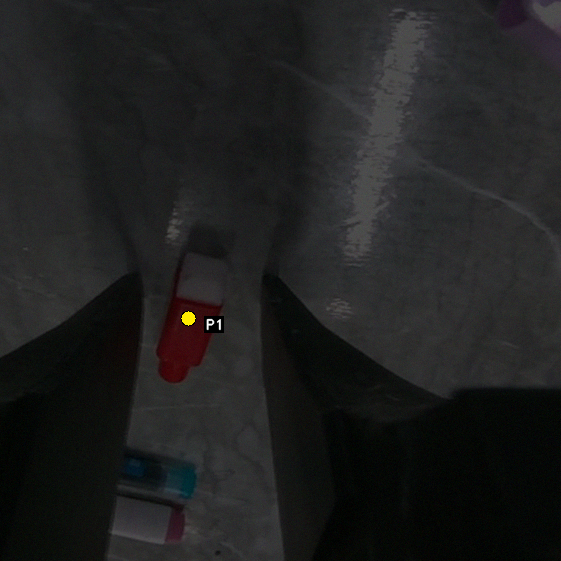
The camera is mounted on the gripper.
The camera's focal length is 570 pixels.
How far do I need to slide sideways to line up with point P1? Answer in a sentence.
It comes to 2 millimeters to the left.
